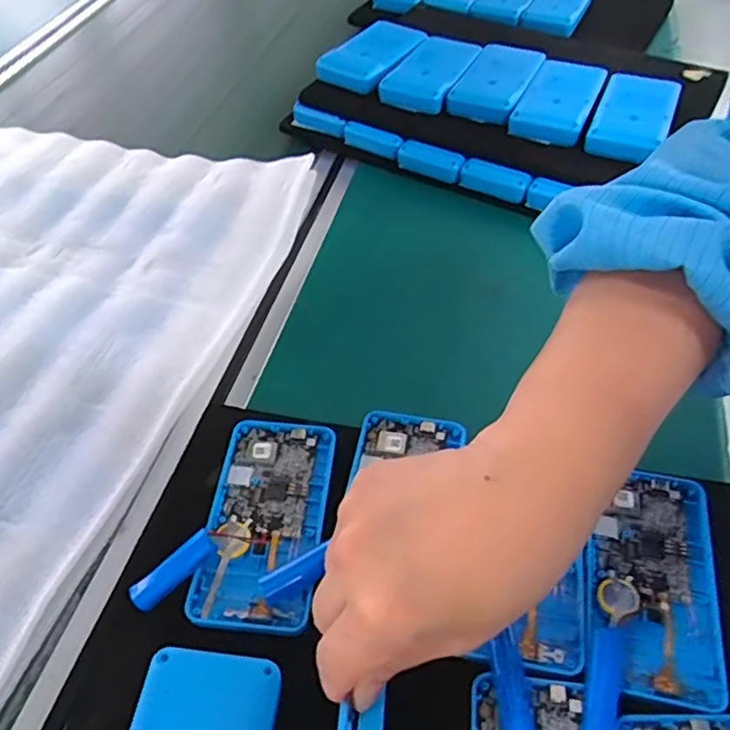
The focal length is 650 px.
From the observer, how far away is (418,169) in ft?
1.91

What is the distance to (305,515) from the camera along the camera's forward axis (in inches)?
14.29

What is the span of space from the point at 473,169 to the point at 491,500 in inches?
16.12

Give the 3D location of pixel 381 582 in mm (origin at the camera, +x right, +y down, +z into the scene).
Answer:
(5, 69, 206)

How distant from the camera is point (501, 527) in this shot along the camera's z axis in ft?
0.70

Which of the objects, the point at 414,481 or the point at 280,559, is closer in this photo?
the point at 414,481

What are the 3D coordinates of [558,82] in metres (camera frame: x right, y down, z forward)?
(0.174, -0.255, 0.586)

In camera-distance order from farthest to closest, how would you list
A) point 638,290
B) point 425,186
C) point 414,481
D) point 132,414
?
point 425,186 > point 132,414 > point 638,290 > point 414,481

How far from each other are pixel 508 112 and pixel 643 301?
0.37m

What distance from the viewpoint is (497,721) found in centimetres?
29.2

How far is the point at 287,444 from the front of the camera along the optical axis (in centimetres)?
39.2

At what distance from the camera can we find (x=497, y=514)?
216 millimetres

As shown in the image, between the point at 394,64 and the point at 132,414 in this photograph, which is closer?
the point at 132,414

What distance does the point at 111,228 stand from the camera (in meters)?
0.53

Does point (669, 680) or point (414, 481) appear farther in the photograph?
point (669, 680)

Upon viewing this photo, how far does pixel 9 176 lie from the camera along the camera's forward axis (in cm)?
57.3

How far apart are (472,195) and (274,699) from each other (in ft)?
1.42

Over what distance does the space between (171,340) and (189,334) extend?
1.3cm

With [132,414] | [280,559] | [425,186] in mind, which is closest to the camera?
[280,559]

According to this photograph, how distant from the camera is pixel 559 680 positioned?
0.990ft

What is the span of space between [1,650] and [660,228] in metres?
0.34

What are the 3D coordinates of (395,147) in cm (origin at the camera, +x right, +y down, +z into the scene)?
(2.8, -19.7, 58.9)

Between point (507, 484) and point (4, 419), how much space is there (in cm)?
32.3
